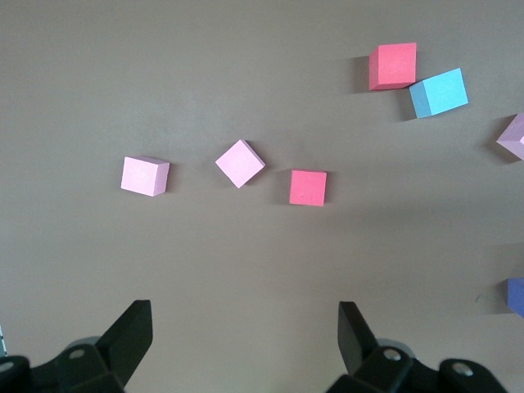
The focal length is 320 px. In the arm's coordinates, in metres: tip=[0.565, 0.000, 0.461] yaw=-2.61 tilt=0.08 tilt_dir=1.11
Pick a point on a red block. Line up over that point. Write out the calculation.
Red block: at (308, 188)
Where the gripper would land: (275, 199)
Gap right in the image ≈ 0.060 m
Gap up in the image ≈ 0.027 m
Image right, in the arm's axes = (cos(yaw), sin(yaw)) = (cos(-2.61), sin(-2.61)) = (-0.862, -0.507)
Image up, in the arm's axes = (-sin(yaw), cos(yaw)) = (0.507, -0.862)
Move = gap right × image right + gap up × image up = 0.060 × (-0.862, -0.507) + 0.027 × (0.507, -0.862) = (-0.038, -0.054) m
Target = tip + move = (0.565, 0.000) + (-0.038, -0.054) = (0.527, -0.054) m
Length of the move = √((-0.038)² + (-0.054)²) = 0.066 m
Lined up already (within 0.02 m)? 0.066 ≥ 0.02, so no
